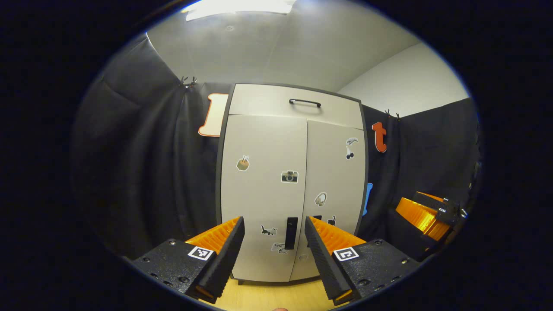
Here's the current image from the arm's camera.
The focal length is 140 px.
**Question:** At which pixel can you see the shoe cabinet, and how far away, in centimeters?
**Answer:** x=293, y=181, 42.7 cm

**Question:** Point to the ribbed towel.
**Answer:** I don't see any ribbed towel in this image.

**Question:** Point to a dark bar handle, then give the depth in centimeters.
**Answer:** x=305, y=103, 49.0 cm

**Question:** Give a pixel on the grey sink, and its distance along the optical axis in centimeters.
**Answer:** I can't find the grey sink in this picture.

